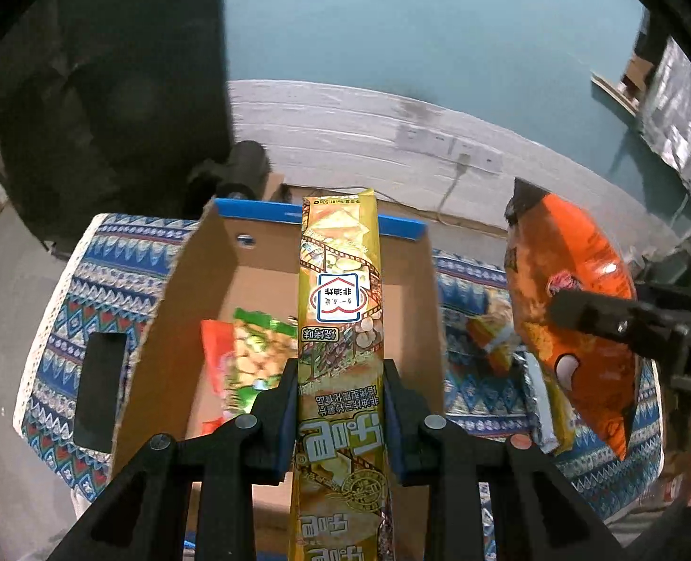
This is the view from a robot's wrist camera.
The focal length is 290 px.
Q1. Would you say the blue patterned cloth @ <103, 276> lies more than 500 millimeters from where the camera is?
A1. No.

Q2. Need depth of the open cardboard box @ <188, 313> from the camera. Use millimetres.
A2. 245 millimeters or so.

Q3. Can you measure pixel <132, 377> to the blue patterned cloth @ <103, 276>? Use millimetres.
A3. They're about 261 millimeters apart.

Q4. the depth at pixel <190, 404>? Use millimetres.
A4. Maybe 247 millimeters.

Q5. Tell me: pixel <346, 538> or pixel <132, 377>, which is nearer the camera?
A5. That would be pixel <346, 538>.

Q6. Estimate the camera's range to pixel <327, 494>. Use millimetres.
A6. Around 85 millimeters.

